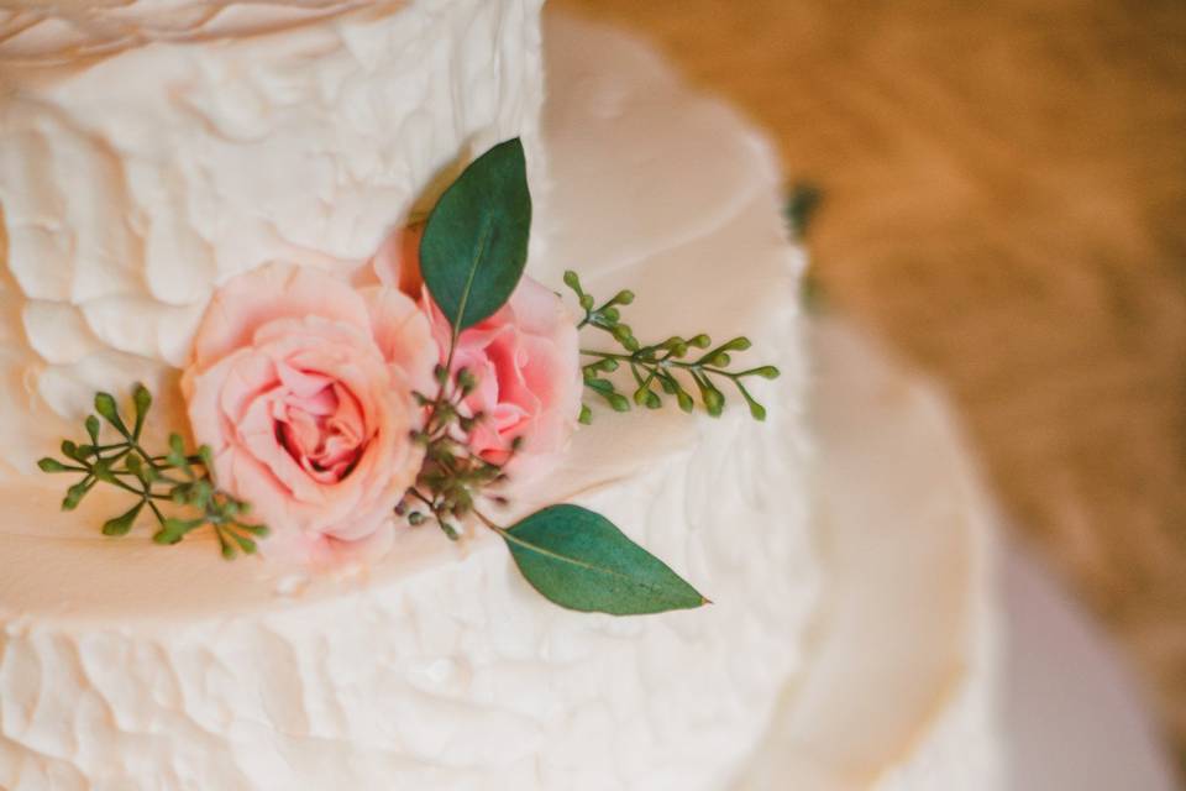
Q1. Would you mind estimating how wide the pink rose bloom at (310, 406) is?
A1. Roughly 2.2 inches

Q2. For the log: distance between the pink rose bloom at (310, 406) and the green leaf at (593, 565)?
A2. Roughly 2.5 inches

